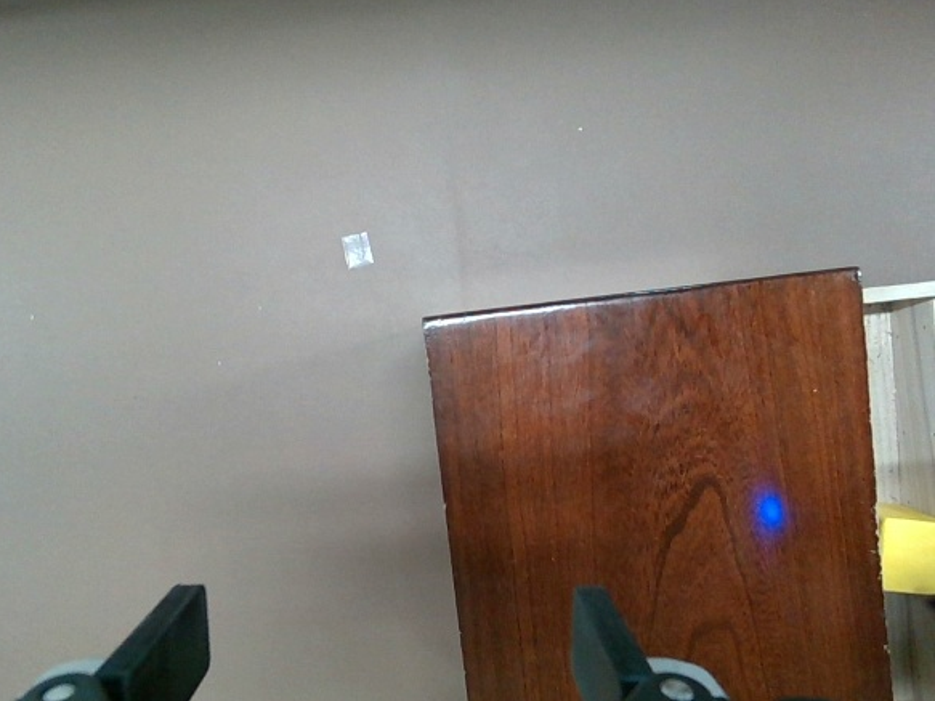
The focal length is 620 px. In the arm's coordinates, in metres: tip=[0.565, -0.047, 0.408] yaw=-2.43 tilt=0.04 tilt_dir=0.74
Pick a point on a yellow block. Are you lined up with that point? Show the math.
Yellow block: at (906, 555)
Spot straight below the gripper: (433, 403)
Offset right in the image: about 0.319 m
Offset up in the image: about -0.088 m
Image right, in the arm's axes = (cos(yaw), sin(yaw)) = (cos(-2.43), sin(-2.43)) = (-0.757, -0.653)
Image up, in the arm's axes = (-sin(yaw), cos(yaw)) = (0.653, -0.757)
Move = offset right * image right + offset up * image up = 0.319 * (-0.757, -0.653) + (-0.088) * (0.653, -0.757) = (-0.299, -0.142) m
New position = tip + move = (0.565, -0.047) + (-0.299, -0.142) = (0.266, -0.189) m
Distance to move = sqrt((-0.299)^2 + (-0.142)^2) = 0.331 m
Lined up (within 0.02 m)? 0.331 >= 0.02, so no
